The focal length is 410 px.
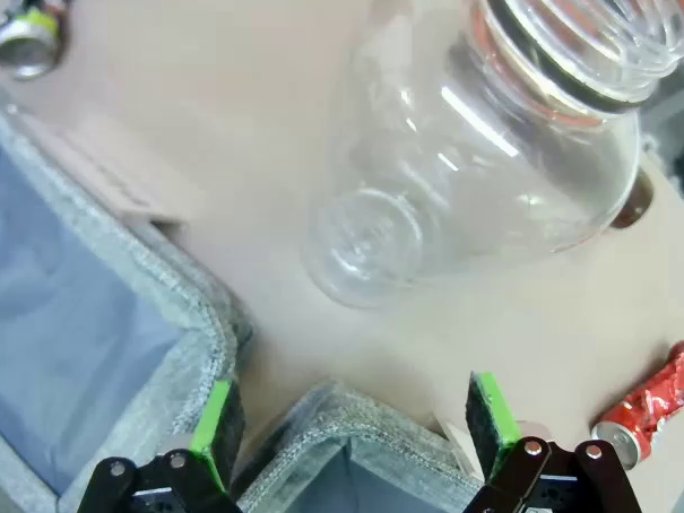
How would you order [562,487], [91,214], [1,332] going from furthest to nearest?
[1,332], [91,214], [562,487]

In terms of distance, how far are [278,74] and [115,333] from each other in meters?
0.209

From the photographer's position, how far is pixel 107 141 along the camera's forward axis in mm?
253

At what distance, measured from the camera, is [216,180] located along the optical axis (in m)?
0.260

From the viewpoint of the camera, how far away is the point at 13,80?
0.818 feet

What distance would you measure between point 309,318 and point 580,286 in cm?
20.9

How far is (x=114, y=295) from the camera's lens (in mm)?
222

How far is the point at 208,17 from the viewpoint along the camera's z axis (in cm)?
28.1

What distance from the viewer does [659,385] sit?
24.9cm

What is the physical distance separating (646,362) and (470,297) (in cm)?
19.0

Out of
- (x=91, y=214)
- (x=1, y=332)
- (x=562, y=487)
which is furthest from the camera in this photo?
(x=1, y=332)

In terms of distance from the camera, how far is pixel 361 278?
26.1 cm

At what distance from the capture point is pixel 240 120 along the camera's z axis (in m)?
0.269

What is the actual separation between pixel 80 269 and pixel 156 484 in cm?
18.7

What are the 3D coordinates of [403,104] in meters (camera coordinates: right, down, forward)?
(0.045, -0.113, 0.291)

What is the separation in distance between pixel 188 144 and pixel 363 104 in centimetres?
12.7

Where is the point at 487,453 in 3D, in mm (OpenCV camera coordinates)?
(42, 56, 104)

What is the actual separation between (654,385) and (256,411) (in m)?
0.303

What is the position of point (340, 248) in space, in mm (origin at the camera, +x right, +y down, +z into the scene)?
(-1, -5, 263)

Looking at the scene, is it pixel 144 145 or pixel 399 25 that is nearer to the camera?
pixel 144 145

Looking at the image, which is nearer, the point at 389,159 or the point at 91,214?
the point at 91,214

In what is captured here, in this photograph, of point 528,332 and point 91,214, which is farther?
point 528,332

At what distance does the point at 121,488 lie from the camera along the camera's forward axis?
0.075m
